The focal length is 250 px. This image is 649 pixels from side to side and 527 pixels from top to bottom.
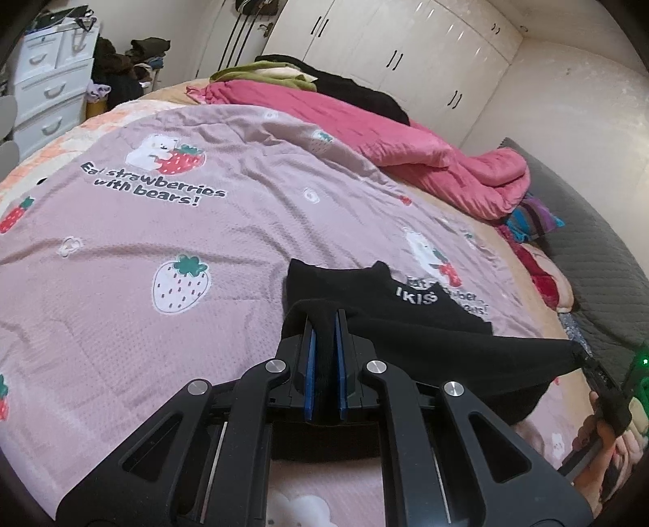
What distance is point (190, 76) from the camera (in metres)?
2.110

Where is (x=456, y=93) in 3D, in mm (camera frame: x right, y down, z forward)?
(1445, -1797, 2000)

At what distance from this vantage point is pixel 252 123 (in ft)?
1.571

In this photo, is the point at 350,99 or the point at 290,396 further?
the point at 350,99

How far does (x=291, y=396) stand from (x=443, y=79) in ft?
9.676

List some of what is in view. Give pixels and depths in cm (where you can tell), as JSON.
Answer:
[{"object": "rolled pink duvet", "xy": [385, 134], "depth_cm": 73.2}, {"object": "pink strawberry blanket", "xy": [162, 227], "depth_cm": 25.6}, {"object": "small black garment", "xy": [426, 324]}, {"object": "white dresser", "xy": [45, 93]}]

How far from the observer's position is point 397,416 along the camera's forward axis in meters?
0.054

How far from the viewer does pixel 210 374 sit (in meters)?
0.181

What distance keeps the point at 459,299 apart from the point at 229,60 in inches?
126.82

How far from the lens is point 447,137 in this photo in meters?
2.401

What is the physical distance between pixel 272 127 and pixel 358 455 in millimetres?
591

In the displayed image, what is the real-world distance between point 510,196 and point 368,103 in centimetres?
103.1

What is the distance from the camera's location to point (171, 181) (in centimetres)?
31.7

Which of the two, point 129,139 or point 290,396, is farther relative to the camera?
point 129,139

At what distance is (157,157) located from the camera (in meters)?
0.338

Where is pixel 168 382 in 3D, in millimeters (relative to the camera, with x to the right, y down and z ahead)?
(-127, 102, 157)

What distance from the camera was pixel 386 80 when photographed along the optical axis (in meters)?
1.976

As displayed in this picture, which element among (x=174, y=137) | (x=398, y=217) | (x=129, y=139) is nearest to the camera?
(x=129, y=139)
